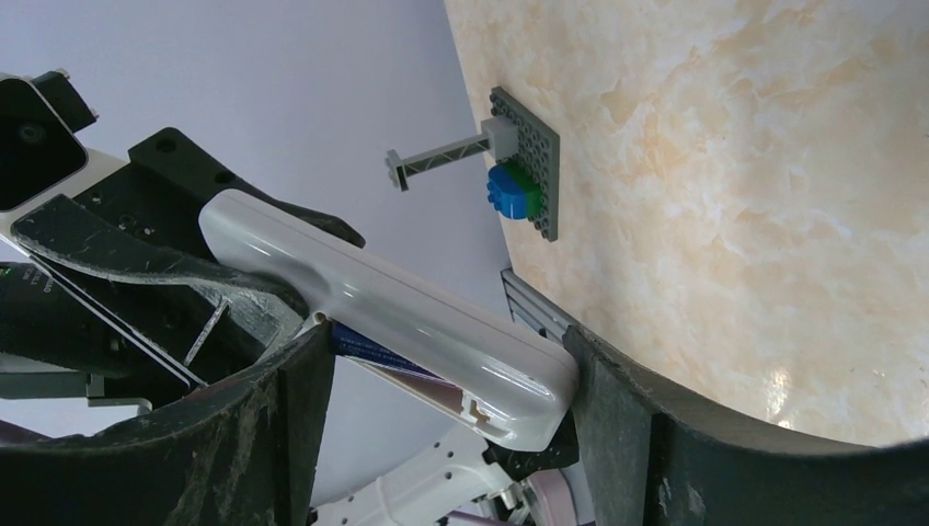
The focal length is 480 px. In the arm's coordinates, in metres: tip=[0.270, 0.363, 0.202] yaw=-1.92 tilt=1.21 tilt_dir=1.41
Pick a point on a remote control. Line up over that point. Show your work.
Remote control: pixel (383, 296)
Spot straight below the gripper: (895, 172)
Offset right in the picture ~ -0.009 m
Offset up in the picture ~ 0.021 m (as if seen from straight overhead; perspective puts the point's pixel below the landing spot)
Picture right, in the arm's axes = (cos(yaw), sin(yaw)) = (cos(-1.92), sin(-1.92)) = (-0.342, -0.940)
Picture up, in the arm's axes = (-sin(yaw), cos(yaw)) = (0.940, -0.342)
Move = offset right * picture right + offset up * picture up = -0.009 * (-0.342, -0.940) + 0.021 * (0.940, -0.342) = (0.023, 0.001) m
New position = tip + move = (0.270, 0.363) + (0.023, 0.001) = (0.293, 0.364) m
Distance to move = sqrt(0.023**2 + 0.001**2) = 0.023 m
Lined up to begin with (within 0.02 m)? 0.023 >= 0.02, so no
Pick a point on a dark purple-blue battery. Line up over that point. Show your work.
Dark purple-blue battery: pixel (373, 349)
Spot straight below the gripper: (895, 172)
Offset right in the picture ~ -0.001 m
Offset up in the picture ~ 0.007 m (as if seen from straight overhead; perspective puts the point's pixel below the landing spot)
Picture right, in the arm's axes = (cos(yaw), sin(yaw)) = (cos(-1.92), sin(-1.92)) = (-0.342, -0.940)
Picture up, in the arm's axes = (-sin(yaw), cos(yaw)) = (0.940, -0.342)
Move = offset right * picture right + offset up * picture up = -0.001 * (-0.342, -0.940) + 0.007 * (0.940, -0.342) = (0.007, -0.001) m
New position = tip + move = (0.270, 0.363) + (0.007, -0.001) = (0.277, 0.362) m
Distance to move = sqrt(0.007**2 + (-0.001)**2) = 0.007 m
Lined up to begin with (within 0.02 m)? 0.007 < 0.02, so yes
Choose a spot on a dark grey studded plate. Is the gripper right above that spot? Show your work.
Dark grey studded plate: pixel (537, 143)
Spot straight below the gripper: (895, 172)
Offset right in the picture ~ -0.227 m
Offset up in the picture ~ -0.194 m (as if seen from straight overhead; perspective puts the point's pixel above the landing spot)
Picture right, in the arm's axes = (cos(yaw), sin(yaw)) = (cos(-1.92), sin(-1.92)) = (-0.342, -0.940)
Picture up, in the arm's axes = (-sin(yaw), cos(yaw)) = (0.940, -0.342)
Move = offset right * picture right + offset up * picture up = -0.227 * (-0.342, -0.940) + (-0.194) * (0.940, -0.342) = (-0.105, 0.280) m
New position = tip + move = (0.270, 0.363) + (-0.105, 0.280) = (0.165, 0.643) m
Distance to move = sqrt((-0.105)**2 + 0.280**2) = 0.299 m
Lined up (within 0.02 m)? 0.299 >= 0.02, so no
